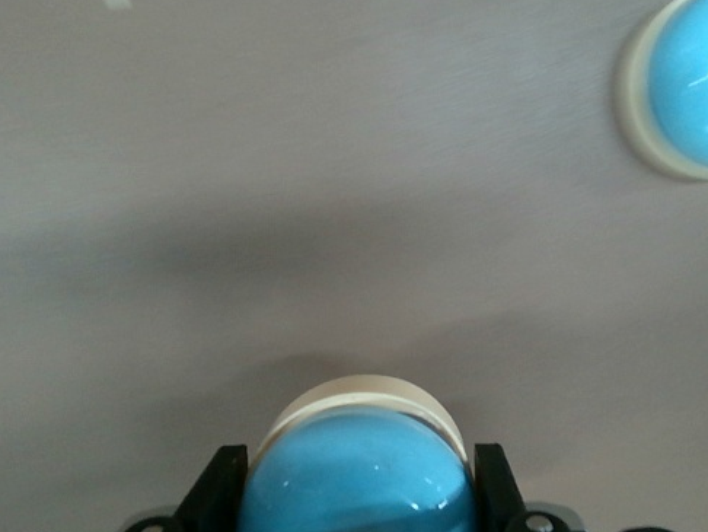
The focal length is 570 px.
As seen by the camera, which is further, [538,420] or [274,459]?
[538,420]

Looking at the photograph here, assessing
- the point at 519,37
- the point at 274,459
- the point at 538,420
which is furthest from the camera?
the point at 538,420

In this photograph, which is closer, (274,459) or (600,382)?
(274,459)

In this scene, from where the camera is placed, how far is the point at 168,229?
0.659 ft

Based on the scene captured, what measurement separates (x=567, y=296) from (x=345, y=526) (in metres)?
0.118

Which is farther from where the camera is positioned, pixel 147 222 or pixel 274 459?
pixel 147 222

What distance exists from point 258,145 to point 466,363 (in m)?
0.106

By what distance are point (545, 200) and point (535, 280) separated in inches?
1.12

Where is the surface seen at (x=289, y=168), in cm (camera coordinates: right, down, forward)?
(-2.2, -3.3, 19.5)

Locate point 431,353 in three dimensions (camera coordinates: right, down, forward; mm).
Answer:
(28, 32, 203)

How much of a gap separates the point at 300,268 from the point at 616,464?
0.138 metres

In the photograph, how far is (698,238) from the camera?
0.623 ft

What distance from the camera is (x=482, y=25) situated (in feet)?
0.602

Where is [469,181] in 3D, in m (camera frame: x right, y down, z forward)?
(0.040, -0.029, 0.192)

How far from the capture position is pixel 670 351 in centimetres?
19.6

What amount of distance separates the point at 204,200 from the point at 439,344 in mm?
97

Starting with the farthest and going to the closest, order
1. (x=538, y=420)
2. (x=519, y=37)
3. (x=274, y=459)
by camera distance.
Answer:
1. (x=538, y=420)
2. (x=519, y=37)
3. (x=274, y=459)

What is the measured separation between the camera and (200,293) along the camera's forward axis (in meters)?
0.204

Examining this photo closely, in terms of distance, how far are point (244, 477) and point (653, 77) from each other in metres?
0.167

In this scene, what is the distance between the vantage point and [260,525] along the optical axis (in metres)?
0.125

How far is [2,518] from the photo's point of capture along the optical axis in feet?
0.731

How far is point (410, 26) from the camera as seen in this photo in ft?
0.607

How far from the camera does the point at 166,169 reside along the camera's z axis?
7.78 inches
